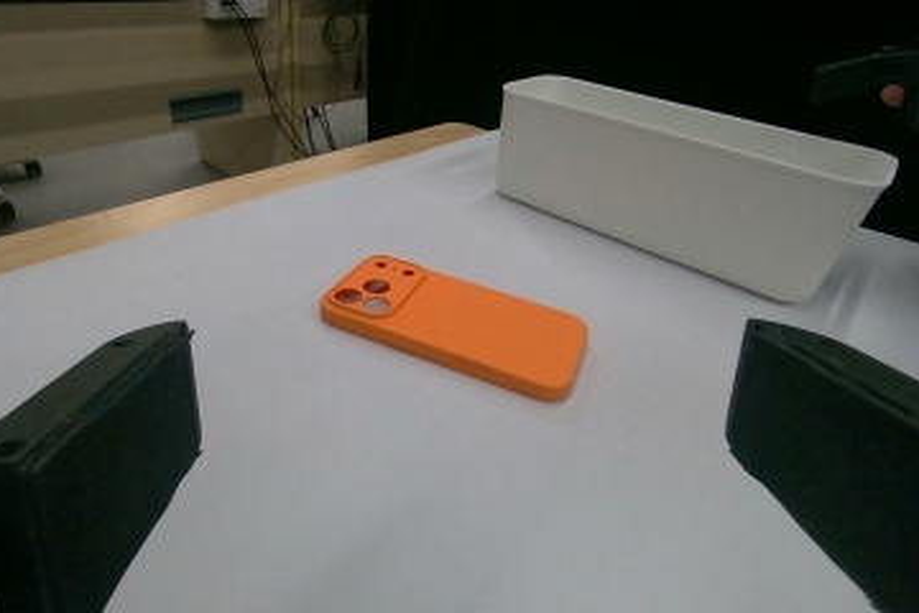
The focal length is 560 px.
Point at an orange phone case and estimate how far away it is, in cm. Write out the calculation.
Position in the image: (481, 330)
Endpoints: (338, 284), (577, 364)
Span in pixels = √((577 - 338)² + (364 - 284)²) = 252 px
Real span ≈ 14.8 cm
Depth = focal length · real span / span in pixels = 560 · 14.8 / 252 = 32.9 cm
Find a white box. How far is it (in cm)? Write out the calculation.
Position in the image: (736, 195)
Endpoints: (500, 148), (853, 231)
Span in pixels = √((853 - 500)² + (231 - 148)²) = 363 px
Real span ≈ 25.7 cm
Depth = focal length · real span / span in pixels = 560 · 25.7 / 363 = 39.6 cm
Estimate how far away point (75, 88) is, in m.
1.26
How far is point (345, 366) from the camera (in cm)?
30.1
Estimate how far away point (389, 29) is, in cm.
143.8
